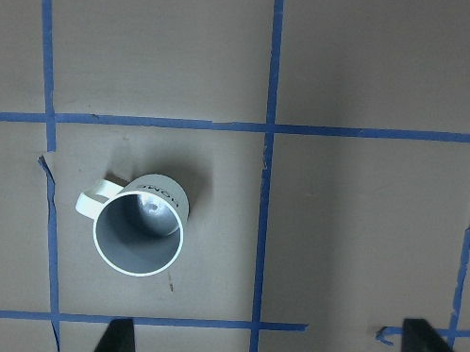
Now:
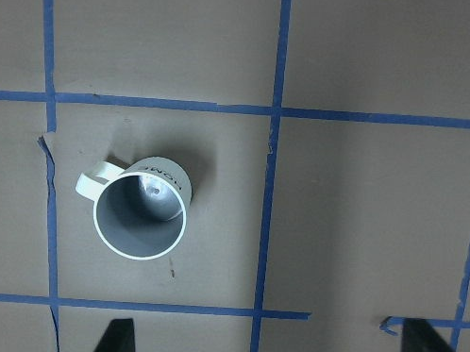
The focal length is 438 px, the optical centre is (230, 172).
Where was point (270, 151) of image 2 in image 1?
[264, 167]
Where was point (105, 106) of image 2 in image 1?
[103, 125]
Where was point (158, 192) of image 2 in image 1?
[156, 208]
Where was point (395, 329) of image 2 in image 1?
[391, 339]
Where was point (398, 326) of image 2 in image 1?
[394, 335]
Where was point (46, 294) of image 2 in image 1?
[47, 310]
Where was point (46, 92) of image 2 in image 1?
[46, 113]
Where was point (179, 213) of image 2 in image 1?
[177, 229]
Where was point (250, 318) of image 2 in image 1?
[248, 330]
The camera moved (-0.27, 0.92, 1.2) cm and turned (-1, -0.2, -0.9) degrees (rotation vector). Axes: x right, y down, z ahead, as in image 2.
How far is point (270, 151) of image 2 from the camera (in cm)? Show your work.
Match in image 1: (264, 167)
Lens distortion: small
Without the rotation = (264, 167) rotated by (1, 0.2, 0.9) degrees = (266, 160)
Parallax in y = 160 − 151 = 9 px, too small to triangulate
Depth by eye ≈ 47.7 cm
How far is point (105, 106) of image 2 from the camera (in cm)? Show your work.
Match in image 1: (103, 125)
Lens distortion: small
Without the rotation = (103, 125) rotated by (1, 0.2, 0.9) degrees = (105, 115)
Parallax in y = 115 − 106 = 9 px, too small to triangulate
Depth by eye ≈ 46.6 cm
